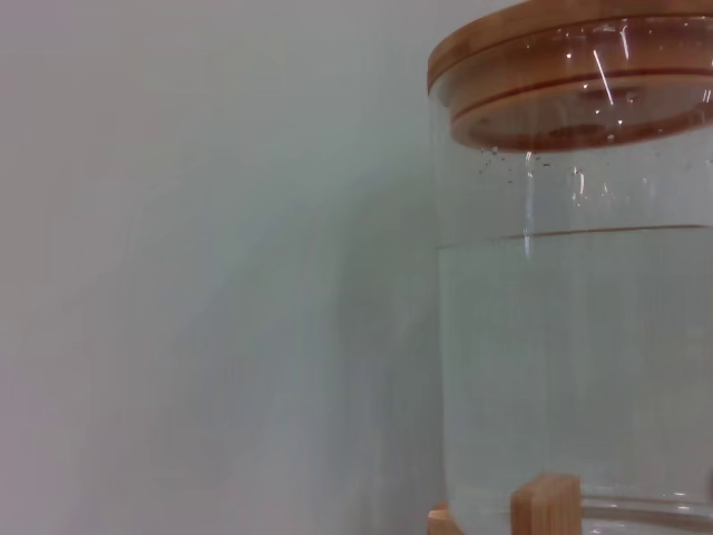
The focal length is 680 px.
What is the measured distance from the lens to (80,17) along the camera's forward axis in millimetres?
389

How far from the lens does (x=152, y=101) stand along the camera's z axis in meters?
0.39

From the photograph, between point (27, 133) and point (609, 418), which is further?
point (27, 133)

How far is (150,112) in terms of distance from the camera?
0.39 meters

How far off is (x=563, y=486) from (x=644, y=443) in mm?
41

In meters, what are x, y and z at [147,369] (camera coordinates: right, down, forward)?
(-0.112, 0.055, 0.379)

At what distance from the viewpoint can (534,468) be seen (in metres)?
0.26

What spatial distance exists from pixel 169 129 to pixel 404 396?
8.18 inches

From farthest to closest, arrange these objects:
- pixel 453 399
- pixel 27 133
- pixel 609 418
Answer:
pixel 27 133 > pixel 453 399 > pixel 609 418

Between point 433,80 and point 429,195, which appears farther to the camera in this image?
point 429,195

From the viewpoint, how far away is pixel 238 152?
397mm

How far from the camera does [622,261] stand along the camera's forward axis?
0.833ft

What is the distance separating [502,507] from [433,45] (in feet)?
0.92

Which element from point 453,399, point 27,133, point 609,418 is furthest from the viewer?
point 27,133

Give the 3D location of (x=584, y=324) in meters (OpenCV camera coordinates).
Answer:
(0.089, 0.020, 0.258)

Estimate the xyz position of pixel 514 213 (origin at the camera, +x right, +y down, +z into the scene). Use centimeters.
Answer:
(6.6, -2.3, 27.3)

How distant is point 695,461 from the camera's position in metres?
0.26

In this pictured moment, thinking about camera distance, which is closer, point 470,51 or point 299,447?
point 470,51

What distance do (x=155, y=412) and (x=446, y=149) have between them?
213 mm

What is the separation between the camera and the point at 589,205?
10.27 inches

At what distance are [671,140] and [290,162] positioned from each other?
210 millimetres

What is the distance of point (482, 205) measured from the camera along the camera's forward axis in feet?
0.93

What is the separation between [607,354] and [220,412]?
8.59 inches
